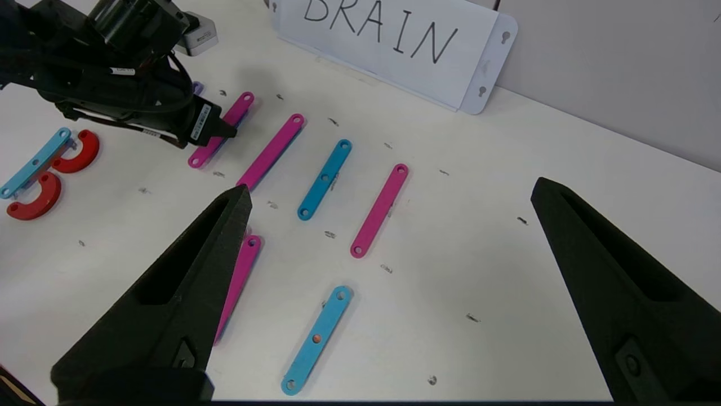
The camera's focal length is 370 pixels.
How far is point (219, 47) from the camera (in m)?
0.56
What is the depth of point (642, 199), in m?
0.42
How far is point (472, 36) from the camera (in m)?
0.42
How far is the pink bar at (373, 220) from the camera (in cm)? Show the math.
True size ≈ 13.0 cm
Opposite edges: (354, 257), (404, 164)
Size in the image = √((404 - 354)² + (257 - 164)²) = 106 px
Depth = focal length × true size / size in the image = 370 × 13.0 / 106 = 45.4 cm
